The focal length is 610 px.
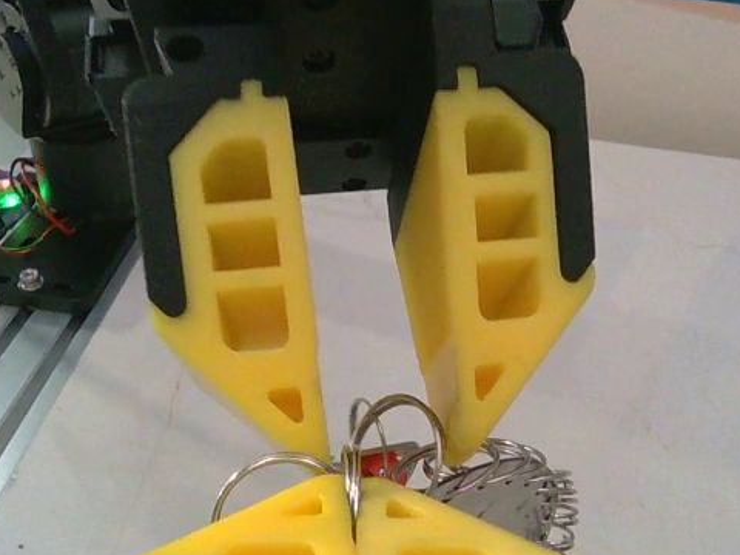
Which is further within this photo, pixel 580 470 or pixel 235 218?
pixel 580 470

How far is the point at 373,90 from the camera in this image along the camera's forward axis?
5.10 inches

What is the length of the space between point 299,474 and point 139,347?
0.12m

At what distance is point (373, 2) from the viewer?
108 mm

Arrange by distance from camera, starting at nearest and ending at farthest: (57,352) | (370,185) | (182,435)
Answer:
(370,185)
(182,435)
(57,352)

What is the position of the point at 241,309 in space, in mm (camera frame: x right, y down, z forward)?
(-21, 5, 98)

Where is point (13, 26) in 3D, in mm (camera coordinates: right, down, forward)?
(-184, -129, 305)

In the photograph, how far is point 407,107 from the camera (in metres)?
0.13

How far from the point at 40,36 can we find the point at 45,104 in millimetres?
36

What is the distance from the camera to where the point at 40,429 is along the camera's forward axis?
0.27m

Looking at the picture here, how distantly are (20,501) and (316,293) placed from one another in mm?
191

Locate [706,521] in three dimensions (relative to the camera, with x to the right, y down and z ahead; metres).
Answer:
(0.154, 0.112, 0.277)

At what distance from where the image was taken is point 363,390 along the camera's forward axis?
12.35 inches

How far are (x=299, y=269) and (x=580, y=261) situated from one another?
47mm

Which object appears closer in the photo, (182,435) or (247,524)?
(247,524)

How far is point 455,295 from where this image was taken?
0.10 meters

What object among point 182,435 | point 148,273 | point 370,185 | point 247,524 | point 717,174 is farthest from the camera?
point 717,174

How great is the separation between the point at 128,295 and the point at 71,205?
74mm

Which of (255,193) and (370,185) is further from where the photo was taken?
(370,185)

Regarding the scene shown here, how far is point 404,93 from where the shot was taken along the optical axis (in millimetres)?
129

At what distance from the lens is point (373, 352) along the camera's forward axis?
0.34 meters

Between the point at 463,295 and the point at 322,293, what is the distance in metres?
0.28

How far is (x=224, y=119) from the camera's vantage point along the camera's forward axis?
0.317 feet
